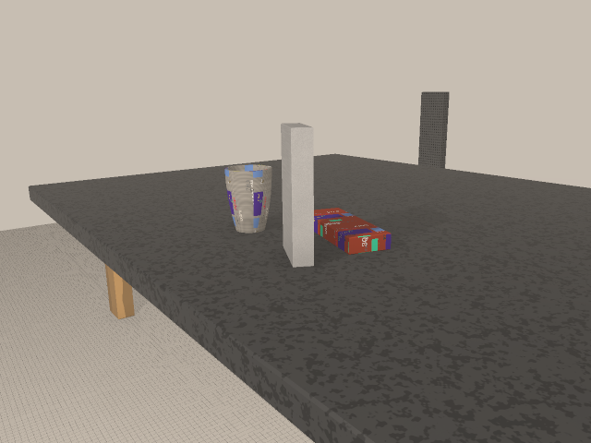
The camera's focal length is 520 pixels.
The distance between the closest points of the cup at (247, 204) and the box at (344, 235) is 1.9 inches.
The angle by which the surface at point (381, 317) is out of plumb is 90 deg.
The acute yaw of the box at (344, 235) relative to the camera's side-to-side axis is 70 deg.
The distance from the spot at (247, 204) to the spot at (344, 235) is 5.5 inches.
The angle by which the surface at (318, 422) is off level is 90 deg.
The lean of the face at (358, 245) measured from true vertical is 0 deg.
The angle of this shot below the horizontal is 14 deg.
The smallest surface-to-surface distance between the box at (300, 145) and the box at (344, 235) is 1.4 inches.
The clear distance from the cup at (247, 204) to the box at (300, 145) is 2.5 inches.
